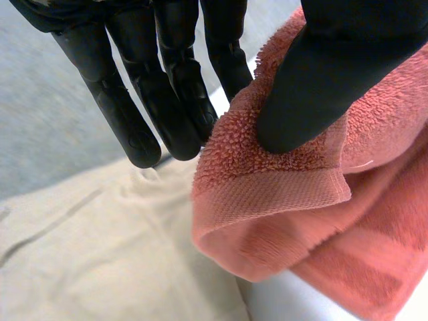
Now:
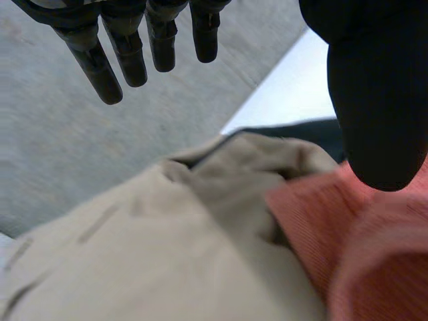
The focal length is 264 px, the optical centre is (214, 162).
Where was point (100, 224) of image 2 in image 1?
[90, 200]
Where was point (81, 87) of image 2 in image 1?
[50, 79]
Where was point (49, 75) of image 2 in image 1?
[20, 63]
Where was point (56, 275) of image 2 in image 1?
[53, 232]
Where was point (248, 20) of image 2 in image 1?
[202, 48]
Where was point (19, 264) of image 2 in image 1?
[3, 226]
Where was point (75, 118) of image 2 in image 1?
[40, 105]
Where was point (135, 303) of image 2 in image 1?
[124, 243]
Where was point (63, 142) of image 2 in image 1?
[25, 125]
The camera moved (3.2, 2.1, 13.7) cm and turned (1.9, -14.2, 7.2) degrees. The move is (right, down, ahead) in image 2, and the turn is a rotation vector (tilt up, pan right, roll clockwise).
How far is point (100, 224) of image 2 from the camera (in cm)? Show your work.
Match in image 1: (90, 200)
Lens distortion: small
With the camera's turn undone = (90, 200) rotated by (-1.9, 14.2, -7.2) degrees = (168, 216)
Disparity in x = 168 - 100 = 68 px
Pixels from centre = 168 - 214 = -46 px
Depth = (focal length * move right - pixels from centre * move ahead) / disparity = (264 * 3.2 - (-46) * 13.7) / 68 = (844.8 - (-630.2)) / 68 = 1475 / 68 = 21.7 cm
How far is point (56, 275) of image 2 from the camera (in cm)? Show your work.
Match in image 1: (53, 232)
Lens distortion: small
With the camera's turn undone = (53, 232) rotated by (-1.9, 14.2, -7.2) degrees = (140, 248)
Disparity in x = 140 - 56 = 84 px
Pixels from centre = 140 - 214 = -74 px
Depth = (focal length * move right - pixels from centre * move ahead) / disparity = (264 * 3.2 - (-74) * 13.7) / 84 = (844.8 - (-1013.8)) / 84 = 1858.6 / 84 = 22.1 cm
